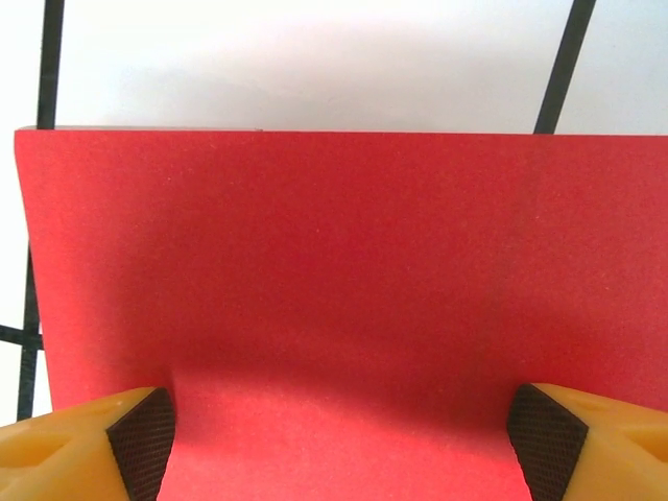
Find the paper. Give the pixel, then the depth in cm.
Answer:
[344, 271], 8.6 cm

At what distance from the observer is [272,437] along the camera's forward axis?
96 millimetres

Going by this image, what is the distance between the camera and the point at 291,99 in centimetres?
8.1

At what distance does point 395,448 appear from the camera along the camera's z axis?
0.095 metres

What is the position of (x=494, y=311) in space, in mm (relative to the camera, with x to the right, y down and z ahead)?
(34, 12, 87)

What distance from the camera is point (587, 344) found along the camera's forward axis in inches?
3.45

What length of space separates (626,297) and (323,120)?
0.072 metres

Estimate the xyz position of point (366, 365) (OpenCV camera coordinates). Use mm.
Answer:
(7, 24, 90)

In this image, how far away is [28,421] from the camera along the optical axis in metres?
0.073

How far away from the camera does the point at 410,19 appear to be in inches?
3.03

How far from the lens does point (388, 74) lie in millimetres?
79

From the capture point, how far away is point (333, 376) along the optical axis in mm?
91

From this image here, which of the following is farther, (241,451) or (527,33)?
(241,451)

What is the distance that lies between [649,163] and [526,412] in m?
0.056

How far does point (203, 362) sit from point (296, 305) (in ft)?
0.084
